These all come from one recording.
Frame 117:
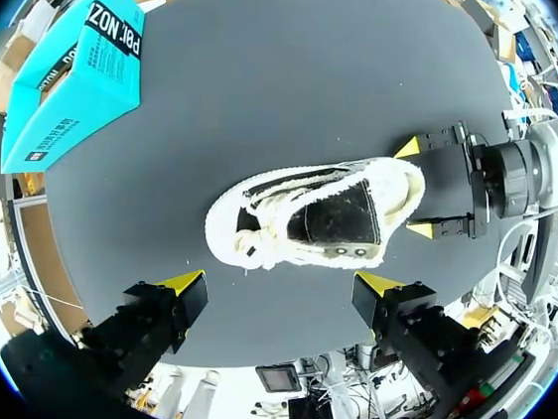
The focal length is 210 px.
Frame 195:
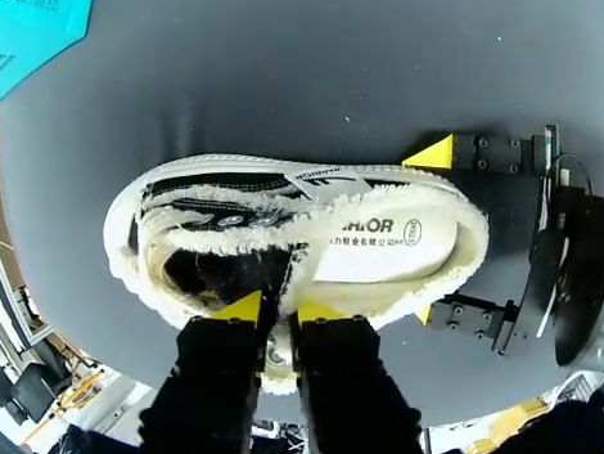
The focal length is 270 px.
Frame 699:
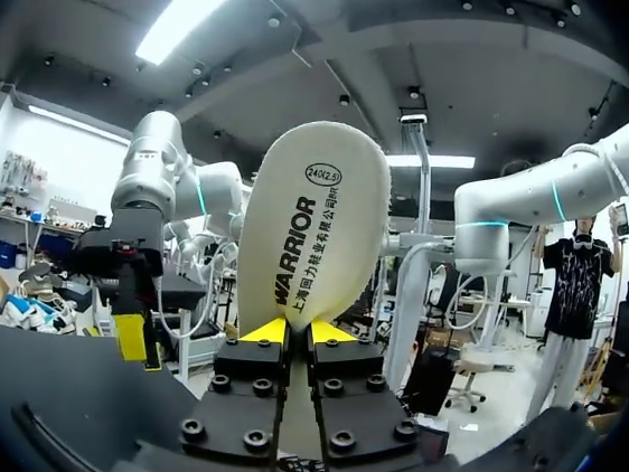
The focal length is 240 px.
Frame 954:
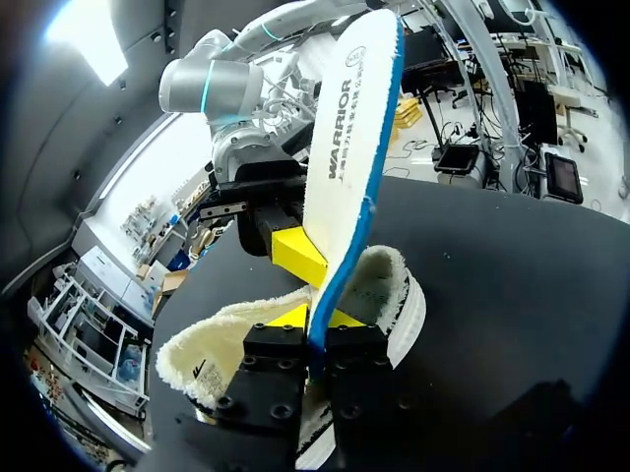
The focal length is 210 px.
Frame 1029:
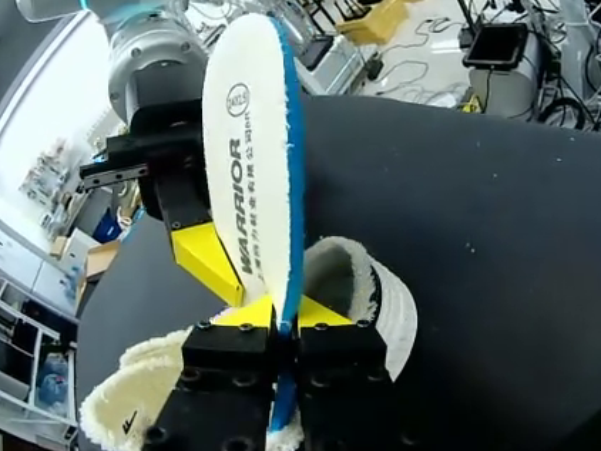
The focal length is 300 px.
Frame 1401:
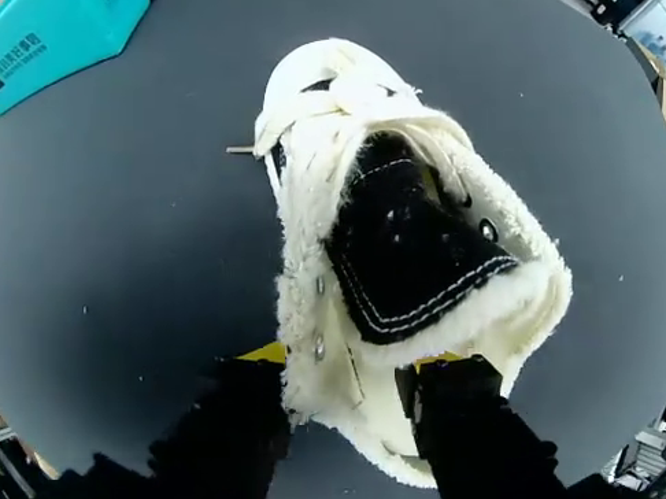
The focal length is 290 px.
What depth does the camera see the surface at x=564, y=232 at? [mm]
176
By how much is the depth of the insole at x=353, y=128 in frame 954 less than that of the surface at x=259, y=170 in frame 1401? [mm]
98
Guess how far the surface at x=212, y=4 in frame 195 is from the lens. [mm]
147
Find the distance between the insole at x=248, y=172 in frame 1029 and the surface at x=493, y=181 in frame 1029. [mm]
149
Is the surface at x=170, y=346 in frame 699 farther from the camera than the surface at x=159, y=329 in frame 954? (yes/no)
Yes.
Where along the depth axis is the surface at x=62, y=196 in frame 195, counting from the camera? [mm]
231
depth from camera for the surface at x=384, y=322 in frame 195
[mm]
142
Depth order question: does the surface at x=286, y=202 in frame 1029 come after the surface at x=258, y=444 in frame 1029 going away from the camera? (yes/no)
Yes.
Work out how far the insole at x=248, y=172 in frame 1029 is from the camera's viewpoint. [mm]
104
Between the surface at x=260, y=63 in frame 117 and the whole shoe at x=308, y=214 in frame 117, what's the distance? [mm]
210
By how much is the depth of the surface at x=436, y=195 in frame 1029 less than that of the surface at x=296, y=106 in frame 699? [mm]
3240
